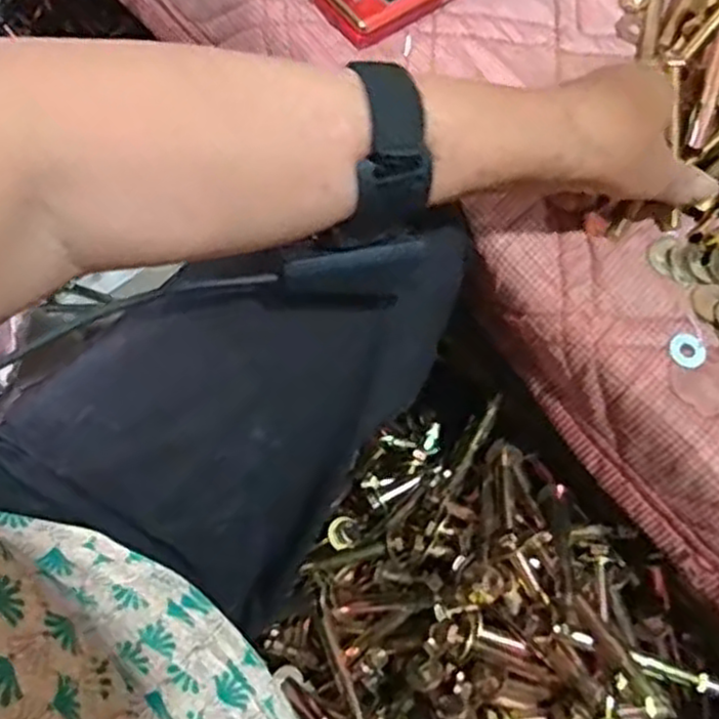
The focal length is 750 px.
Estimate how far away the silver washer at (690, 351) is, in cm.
41.3
